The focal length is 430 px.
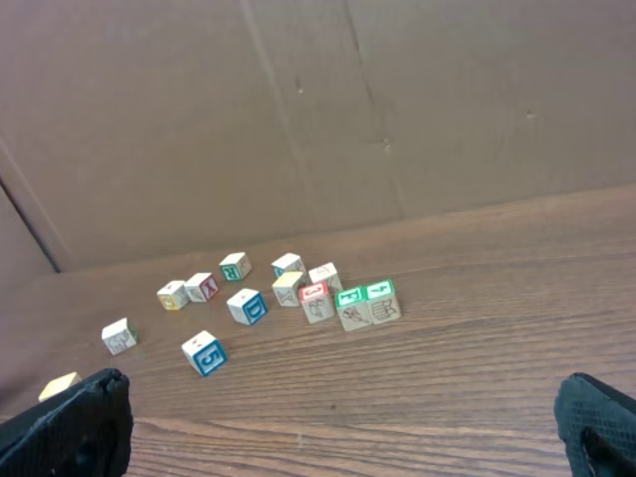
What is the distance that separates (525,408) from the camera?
287 mm

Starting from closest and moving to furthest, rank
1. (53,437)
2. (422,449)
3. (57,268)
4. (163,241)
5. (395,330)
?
(53,437)
(422,449)
(395,330)
(163,241)
(57,268)

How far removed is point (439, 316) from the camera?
411 mm

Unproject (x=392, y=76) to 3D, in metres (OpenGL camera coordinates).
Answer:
(0.099, 0.214, -0.557)

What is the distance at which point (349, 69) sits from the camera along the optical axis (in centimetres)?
57.5

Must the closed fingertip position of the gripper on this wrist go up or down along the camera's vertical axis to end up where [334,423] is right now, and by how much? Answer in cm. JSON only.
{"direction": "down", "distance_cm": 11.2}

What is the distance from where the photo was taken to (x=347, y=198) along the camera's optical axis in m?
0.67

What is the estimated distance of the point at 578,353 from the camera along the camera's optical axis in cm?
31.1

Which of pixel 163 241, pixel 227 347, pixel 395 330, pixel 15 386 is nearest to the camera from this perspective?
pixel 395 330

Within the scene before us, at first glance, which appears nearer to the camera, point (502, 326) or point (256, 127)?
point (502, 326)

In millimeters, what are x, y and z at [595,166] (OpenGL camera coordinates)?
(353, 92, -515)

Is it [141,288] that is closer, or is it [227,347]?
[227,347]

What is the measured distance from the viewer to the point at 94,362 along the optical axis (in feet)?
1.87

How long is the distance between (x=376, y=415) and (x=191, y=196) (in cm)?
57.1

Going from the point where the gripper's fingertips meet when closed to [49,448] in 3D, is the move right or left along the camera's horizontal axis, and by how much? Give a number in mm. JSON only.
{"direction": "left", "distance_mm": 49}

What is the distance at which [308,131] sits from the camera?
640 millimetres

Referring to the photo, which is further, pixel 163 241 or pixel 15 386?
pixel 163 241

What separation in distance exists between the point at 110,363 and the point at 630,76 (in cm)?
70.5

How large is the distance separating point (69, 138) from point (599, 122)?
87.5 centimetres

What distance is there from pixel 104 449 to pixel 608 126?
591 mm

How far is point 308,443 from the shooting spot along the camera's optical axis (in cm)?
33.0

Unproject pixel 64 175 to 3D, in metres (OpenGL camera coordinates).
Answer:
(-0.504, 0.126, -0.896)

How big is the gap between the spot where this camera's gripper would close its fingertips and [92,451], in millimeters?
50

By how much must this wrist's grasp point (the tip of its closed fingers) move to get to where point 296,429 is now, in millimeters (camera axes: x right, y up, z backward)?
(-25, -119, -252)

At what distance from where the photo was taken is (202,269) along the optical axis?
735mm

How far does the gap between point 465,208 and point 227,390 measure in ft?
1.31

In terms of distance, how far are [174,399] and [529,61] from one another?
545 mm
